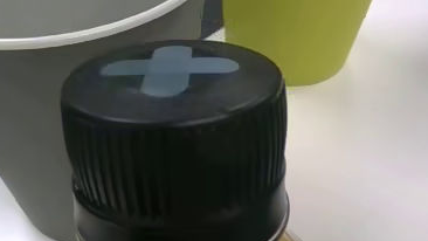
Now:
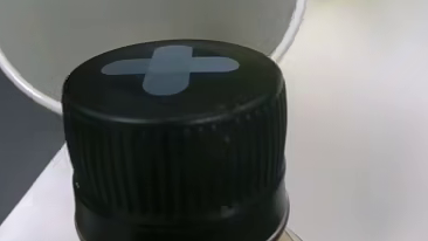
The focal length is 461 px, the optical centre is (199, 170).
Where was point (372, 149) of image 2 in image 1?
[332, 237]
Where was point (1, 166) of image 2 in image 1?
out of view
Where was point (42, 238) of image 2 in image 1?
out of view
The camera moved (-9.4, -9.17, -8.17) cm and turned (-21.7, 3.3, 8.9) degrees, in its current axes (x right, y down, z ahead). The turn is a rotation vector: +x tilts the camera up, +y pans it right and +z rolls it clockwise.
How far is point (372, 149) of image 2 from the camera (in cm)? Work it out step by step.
Same point in image 1: (332, 237)
Lens distortion: small
Without the rotation = (332, 237) rotated by (21.7, -3.3, -8.9) degrees = (301, 41)
Disparity in y = 41 - 149 = -108 px
Pixels from centre = 41 - 170 = -129 px
Depth = (focal length * move down - pixels from centre * move ahead) / disparity = (461 * (-9.17) - (-129) * (-8.17)) / (-108) = (-4227.37 - 1053.93) / (-108) = -5281.3 / (-108) = 48.9 cm
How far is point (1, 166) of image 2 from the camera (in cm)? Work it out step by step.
Same point in image 1: out of view, so can't triangulate
Estimated depth: about 136.0 cm
